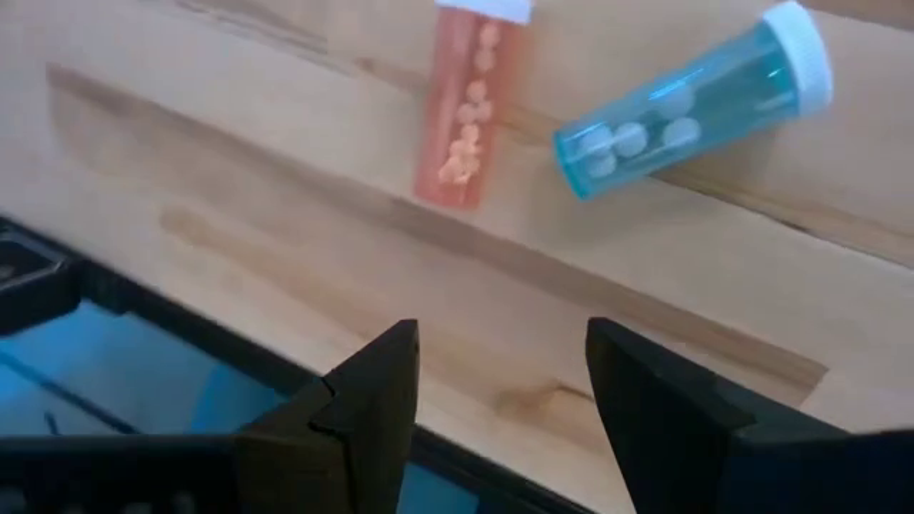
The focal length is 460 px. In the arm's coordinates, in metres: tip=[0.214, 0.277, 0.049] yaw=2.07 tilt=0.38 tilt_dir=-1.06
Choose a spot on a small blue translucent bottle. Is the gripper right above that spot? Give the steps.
Small blue translucent bottle: pixel (757, 83)
Where the gripper would land: (558, 255)
Offset right in the picture ≈ 0.049 m
Offset up in the picture ≈ 0.056 m
Picture right, in the arm's axes = (cos(yaw), sin(yaw)) = (cos(2.07), sin(2.07)) = (-0.479, 0.878)
Picture up, in the arm's axes = (-sin(yaw), cos(yaw)) = (-0.878, -0.479)
Move = offset right * picture right + offset up * picture up = 0.049 * (-0.479, 0.878) + 0.056 * (-0.878, -0.479) = (-0.073, 0.016) m
New position = tip + move = (0.214, 0.277) + (-0.073, 0.016) = (0.141, 0.293) m
Length of the move = sqrt((-0.073)^2 + 0.016^2) = 0.075 m
Lined up (within 0.02 m)? 0.075 >= 0.02, so no
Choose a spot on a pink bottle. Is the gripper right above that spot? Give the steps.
Pink bottle: pixel (480, 23)
Where the gripper would land: (558, 255)
Offset right in the picture ≈ -0.029 m
Offset up in the picture ≈ 0.073 m
Picture right, in the arm's axes = (cos(yaw), sin(yaw)) = (cos(2.07), sin(2.07)) = (-0.479, 0.878)
Picture up, in the arm's axes = (-sin(yaw), cos(yaw)) = (-0.878, -0.479)
Move = offset right * picture right + offset up * picture up = -0.029 * (-0.479, 0.878) + 0.073 * (-0.878, -0.479) = (-0.050, -0.060) m
New position = tip + move = (0.214, 0.277) + (-0.050, -0.060) = (0.164, 0.217) m
Length of the move = sqrt((-0.050)^2 + (-0.060)^2) = 0.078 m
Lined up (within 0.02 m)? 0.078 >= 0.02, so no
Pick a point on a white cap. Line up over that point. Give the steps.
White cap: pixel (789, 20)
Where the gripper would land: (558, 255)
Offset right in the picture ≈ 0.052 m
Offset up in the picture ≈ 0.070 m
Picture right, in the arm's axes = (cos(yaw), sin(yaw)) = (cos(2.07), sin(2.07)) = (-0.479, 0.878)
Picture up, in the arm's axes = (-sin(yaw), cos(yaw)) = (-0.878, -0.479)
Move = offset right * picture right + offset up * picture up = 0.052 * (-0.479, 0.878) + 0.070 * (-0.878, -0.479) = (-0.086, 0.012) m
New position = tip + move = (0.214, 0.277) + (-0.086, 0.012) = (0.128, 0.289) m
Length of the move = sqrt((-0.086)^2 + 0.012^2) = 0.087 m
Lined up already (within 0.02 m)? 0.087 >= 0.02, so no
